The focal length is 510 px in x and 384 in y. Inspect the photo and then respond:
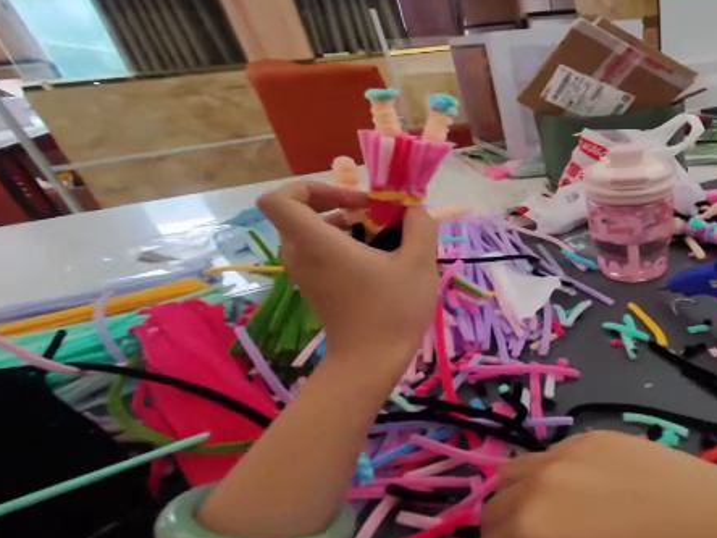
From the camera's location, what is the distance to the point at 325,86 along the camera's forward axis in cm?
126.9

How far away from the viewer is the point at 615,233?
0.441 metres

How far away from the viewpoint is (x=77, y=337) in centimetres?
63.5

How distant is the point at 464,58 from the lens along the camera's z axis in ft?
3.591

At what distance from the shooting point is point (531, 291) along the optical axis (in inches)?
18.53

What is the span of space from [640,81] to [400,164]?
21.71 inches

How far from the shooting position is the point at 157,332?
21.83 inches

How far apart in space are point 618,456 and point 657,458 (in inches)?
0.64

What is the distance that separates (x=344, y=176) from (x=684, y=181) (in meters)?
0.474

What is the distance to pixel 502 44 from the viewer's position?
87.1cm

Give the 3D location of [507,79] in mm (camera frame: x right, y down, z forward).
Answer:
(265, -481, 900)

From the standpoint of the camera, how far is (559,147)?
0.744 m

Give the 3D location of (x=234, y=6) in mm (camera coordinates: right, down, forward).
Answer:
(-562, -1615, 2512)

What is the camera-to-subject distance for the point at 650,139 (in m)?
0.557

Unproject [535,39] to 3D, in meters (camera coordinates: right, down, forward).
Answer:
(0.307, -0.573, 0.848)
